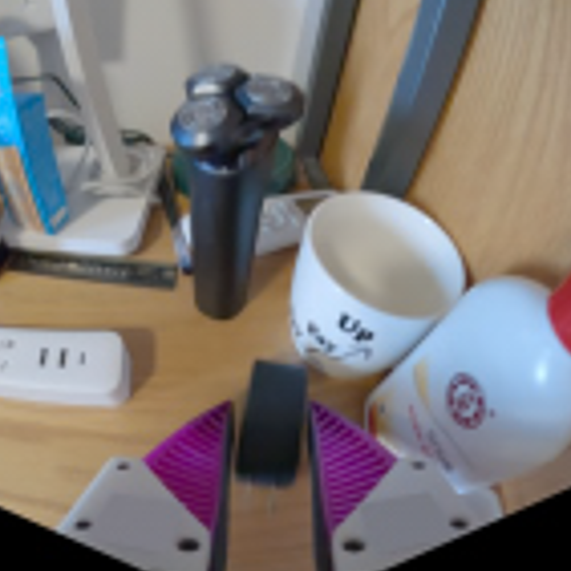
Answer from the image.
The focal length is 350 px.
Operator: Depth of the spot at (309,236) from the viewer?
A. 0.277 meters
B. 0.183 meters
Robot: B
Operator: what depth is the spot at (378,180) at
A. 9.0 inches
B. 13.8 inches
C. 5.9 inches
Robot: A
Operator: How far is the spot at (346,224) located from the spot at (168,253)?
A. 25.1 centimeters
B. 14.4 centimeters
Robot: B
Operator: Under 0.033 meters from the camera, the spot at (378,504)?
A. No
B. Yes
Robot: A
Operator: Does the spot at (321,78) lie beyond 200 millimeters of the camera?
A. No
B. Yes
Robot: B
